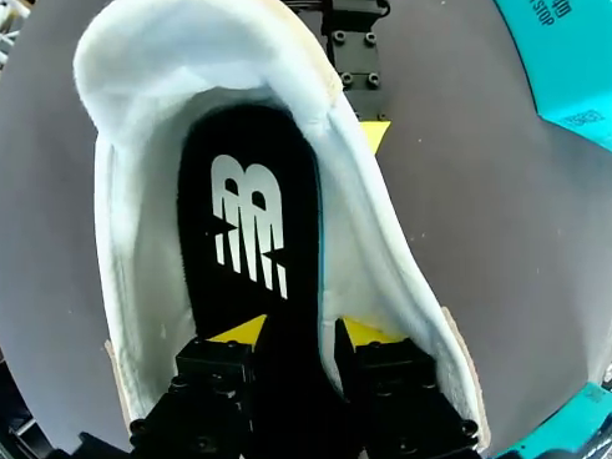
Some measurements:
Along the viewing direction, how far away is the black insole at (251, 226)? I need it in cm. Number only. 10.7
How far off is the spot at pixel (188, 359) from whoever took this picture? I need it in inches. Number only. 2.8
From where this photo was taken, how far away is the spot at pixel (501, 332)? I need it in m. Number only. 0.161
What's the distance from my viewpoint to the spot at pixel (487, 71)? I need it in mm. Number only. 148
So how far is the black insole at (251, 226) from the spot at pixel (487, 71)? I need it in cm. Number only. 21.9
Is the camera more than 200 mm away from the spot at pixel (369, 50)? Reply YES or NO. NO.
